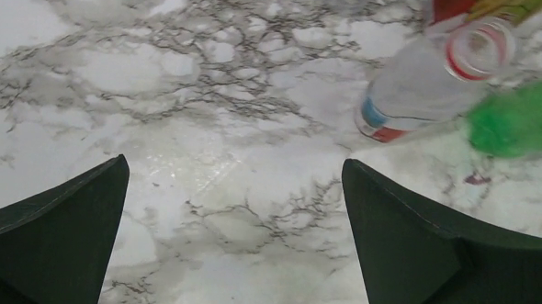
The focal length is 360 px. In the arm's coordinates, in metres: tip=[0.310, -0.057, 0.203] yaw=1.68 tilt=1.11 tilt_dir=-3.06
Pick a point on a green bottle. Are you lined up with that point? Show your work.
Green bottle: at (506, 121)
Going straight down, the gripper lands at: (232, 189)
Gap right in the picture ≈ 0.244 m
Gap up in the picture ≈ 0.058 m
Picture right, in the arm's axes = (cos(yaw), sin(yaw)) = (cos(1.68), sin(1.68)) = (-0.109, 0.994)
Picture up, in the arm's axes = (-sin(yaw), cos(yaw)) = (-0.994, -0.109)
Move = gap right × picture right + gap up × picture up = 0.244 × (-0.109, 0.994) + 0.058 × (-0.994, -0.109) = (-0.084, 0.236) m
New position = tip + move = (0.310, -0.057) + (-0.084, 0.236) = (0.226, 0.179) m
Length of the move = √((-0.084)² + 0.236²) = 0.251 m
Lined up (within 0.02 m)? 0.251 ≥ 0.02, so no
